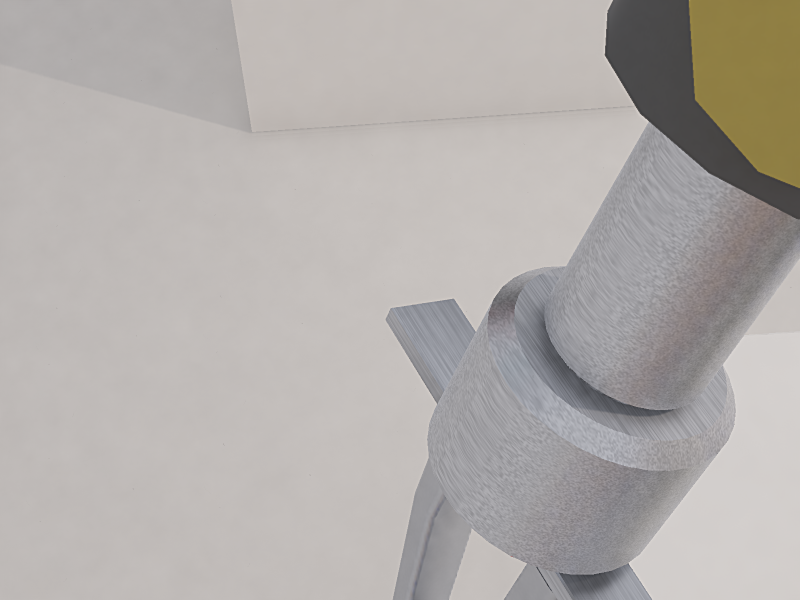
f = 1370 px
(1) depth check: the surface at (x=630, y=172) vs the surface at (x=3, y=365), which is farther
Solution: The surface at (x=3, y=365)
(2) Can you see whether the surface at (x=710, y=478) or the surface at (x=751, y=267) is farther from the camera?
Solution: The surface at (x=710, y=478)
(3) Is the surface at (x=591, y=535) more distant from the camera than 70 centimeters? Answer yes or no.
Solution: No
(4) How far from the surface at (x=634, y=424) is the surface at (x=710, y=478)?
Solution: Around 45.0 centimeters
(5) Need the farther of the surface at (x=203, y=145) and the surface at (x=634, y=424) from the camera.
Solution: The surface at (x=203, y=145)
